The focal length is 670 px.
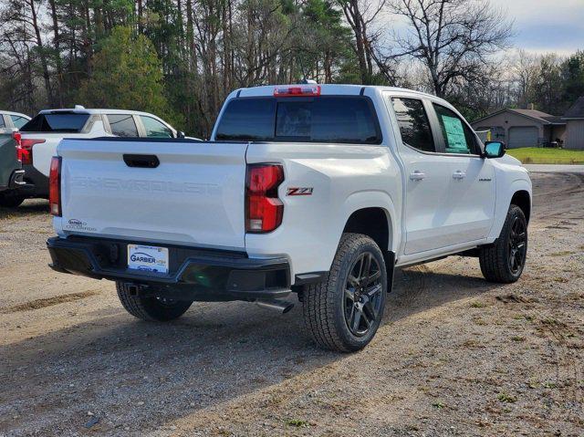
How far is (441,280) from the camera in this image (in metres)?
7.74

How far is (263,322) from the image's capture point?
19.6 ft

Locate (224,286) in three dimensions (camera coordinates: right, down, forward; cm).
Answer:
(-42, 43, 420)

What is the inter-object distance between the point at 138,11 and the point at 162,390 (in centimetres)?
4607

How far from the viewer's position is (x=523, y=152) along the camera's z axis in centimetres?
5250

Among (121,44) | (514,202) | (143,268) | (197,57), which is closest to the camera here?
(143,268)

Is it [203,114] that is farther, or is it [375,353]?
[203,114]

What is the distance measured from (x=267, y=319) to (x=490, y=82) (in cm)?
3714

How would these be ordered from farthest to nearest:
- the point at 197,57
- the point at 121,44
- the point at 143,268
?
the point at 197,57
the point at 121,44
the point at 143,268

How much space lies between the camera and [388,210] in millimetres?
5203

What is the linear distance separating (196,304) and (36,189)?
24.2ft

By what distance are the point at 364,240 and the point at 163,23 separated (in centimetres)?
4386

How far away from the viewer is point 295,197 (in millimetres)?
4238

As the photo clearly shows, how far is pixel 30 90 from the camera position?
4900cm

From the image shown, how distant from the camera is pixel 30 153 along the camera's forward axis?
1270 cm

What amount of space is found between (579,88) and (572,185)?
59.5 m

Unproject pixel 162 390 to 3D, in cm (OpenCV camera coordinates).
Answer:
(-83, 110, 429)

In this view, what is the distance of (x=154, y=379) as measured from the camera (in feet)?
14.7

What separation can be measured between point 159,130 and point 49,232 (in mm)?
3804

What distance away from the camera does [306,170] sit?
4.32 m

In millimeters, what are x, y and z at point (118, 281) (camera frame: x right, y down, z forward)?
(-1247, 452, 4801)

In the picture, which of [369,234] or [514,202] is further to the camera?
[514,202]

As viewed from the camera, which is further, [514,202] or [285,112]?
[514,202]
